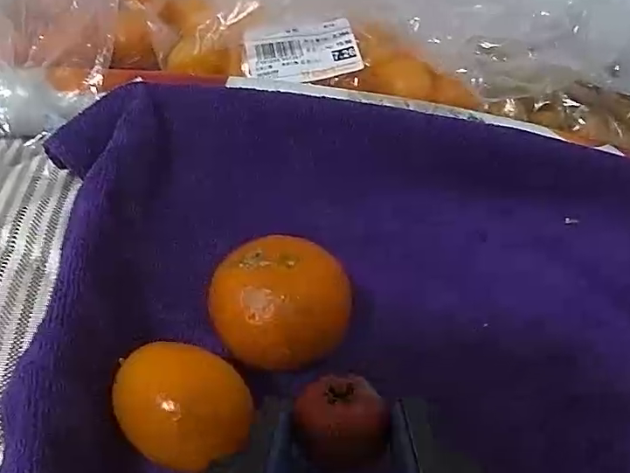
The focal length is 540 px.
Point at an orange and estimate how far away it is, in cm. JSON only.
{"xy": [180, 404], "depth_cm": 11.7}
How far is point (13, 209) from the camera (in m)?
0.187
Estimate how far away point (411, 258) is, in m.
0.205
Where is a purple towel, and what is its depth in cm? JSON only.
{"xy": [529, 278], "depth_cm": 21.3}
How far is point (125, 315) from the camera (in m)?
0.144
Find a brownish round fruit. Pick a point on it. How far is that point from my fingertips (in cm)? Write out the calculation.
Where the fingertips would meet: pixel (338, 415), depth ~ 13.1 cm
Brownish round fruit: pixel (340, 412), depth ~ 11.2 cm
Ahead = object depth - fingertip depth = 11.2 - 13.1 = -1.9 cm
Right of the fingertips ~ 0.1 cm
Down from the fingertips ~ -0.6 cm
Total distance = sqrt(ahead**2 + right**2 + down**2) = sqrt((-1.9)**2 + 0.1**2 + (-0.6)**2) = 2.0 cm
